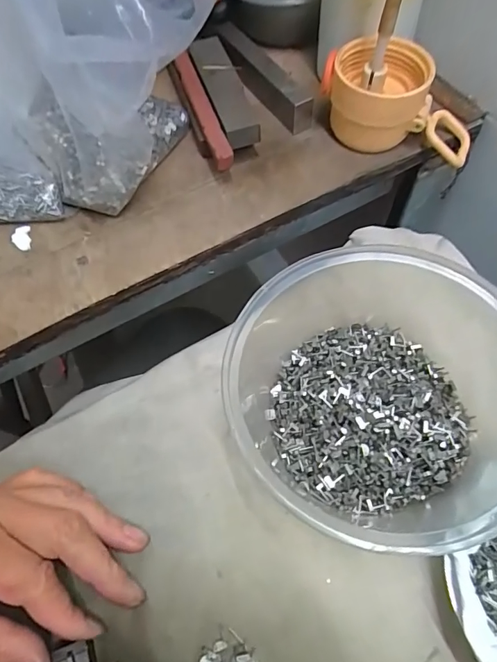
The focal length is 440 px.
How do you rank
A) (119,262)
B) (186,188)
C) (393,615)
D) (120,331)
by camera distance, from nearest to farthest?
(393,615) < (119,262) < (186,188) < (120,331)

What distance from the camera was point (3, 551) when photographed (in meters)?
0.193

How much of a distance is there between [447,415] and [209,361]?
0.140m

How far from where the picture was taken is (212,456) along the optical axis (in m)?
0.250

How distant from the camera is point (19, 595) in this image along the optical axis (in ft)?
0.625

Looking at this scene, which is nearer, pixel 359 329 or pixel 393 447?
pixel 393 447

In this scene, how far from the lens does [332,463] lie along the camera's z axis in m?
0.237

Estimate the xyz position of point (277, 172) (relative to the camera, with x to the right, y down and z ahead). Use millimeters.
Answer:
(21, -114, 318)

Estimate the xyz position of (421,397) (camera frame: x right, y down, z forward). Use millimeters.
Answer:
(92, 36, 235)

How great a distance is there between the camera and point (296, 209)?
0.994 ft

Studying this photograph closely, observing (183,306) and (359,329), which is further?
(183,306)

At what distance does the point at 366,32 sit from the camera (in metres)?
0.300

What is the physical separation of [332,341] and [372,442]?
6.2cm

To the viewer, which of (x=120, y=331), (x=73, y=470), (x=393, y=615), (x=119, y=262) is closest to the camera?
(x=393, y=615)

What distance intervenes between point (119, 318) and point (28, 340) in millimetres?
74

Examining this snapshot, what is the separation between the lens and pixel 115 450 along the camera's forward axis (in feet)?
0.847

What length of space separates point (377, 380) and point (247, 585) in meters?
0.122

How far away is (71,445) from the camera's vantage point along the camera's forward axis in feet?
0.858

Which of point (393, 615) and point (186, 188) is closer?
point (393, 615)

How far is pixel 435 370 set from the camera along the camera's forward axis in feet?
0.820

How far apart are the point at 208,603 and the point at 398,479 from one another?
113 millimetres

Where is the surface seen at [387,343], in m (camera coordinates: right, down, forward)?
(0.080, 0.007, 0.255)

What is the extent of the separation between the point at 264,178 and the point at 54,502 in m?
0.242
